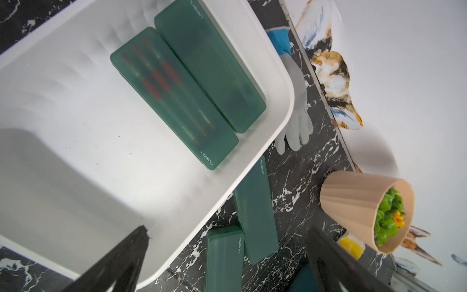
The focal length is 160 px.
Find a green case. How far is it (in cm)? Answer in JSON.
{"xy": [145, 61], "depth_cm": 21.2}
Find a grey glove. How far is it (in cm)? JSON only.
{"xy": [297, 131], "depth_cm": 32.9}
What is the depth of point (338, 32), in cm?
30.6
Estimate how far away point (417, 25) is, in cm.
23.2
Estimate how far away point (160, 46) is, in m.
0.217
